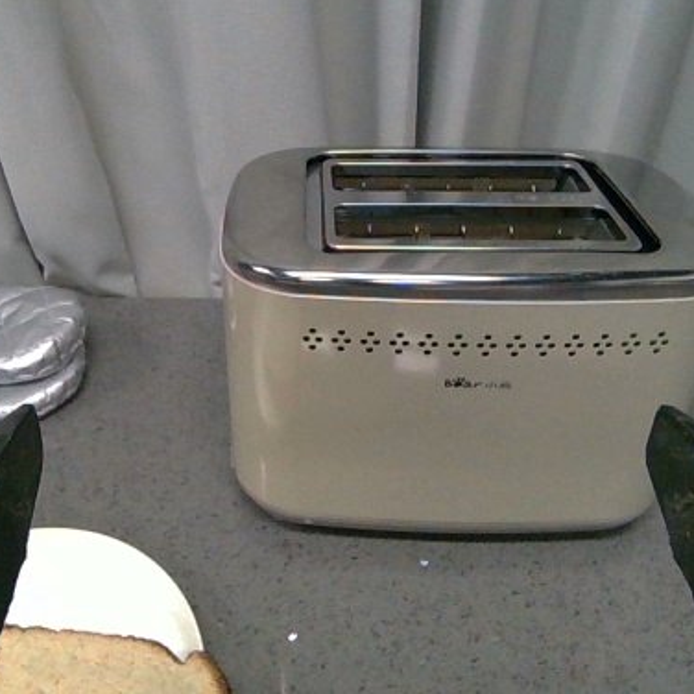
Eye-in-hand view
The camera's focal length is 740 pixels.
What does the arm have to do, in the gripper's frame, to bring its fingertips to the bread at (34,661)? It needs 0.119 m left, 0.265 m down and 0.125 m forward.
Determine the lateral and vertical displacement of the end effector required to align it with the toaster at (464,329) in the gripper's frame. The alignment correction needed for the toaster at (464,329) in the gripper's frame is 0.079 m right and 0.124 m down.
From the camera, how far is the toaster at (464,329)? I'd say 0.332 m.
